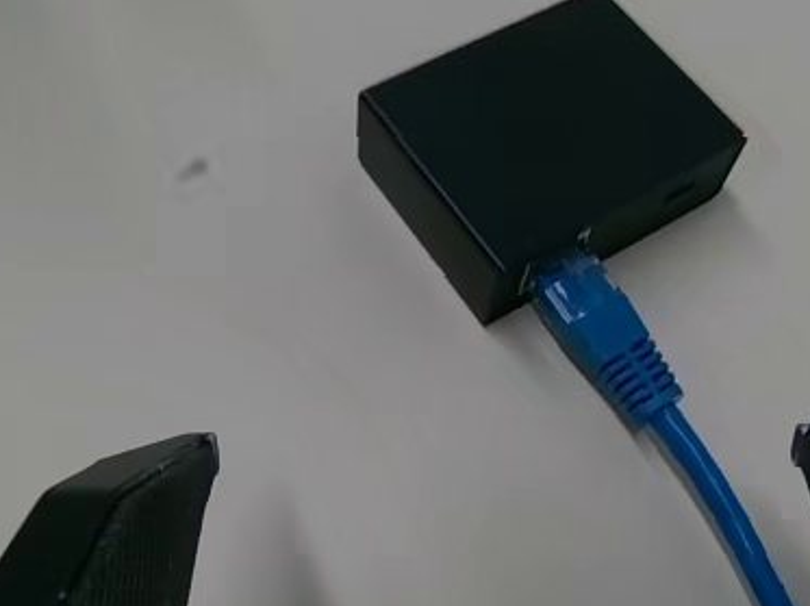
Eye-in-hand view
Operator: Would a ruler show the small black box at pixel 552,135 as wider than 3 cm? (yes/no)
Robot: Yes.
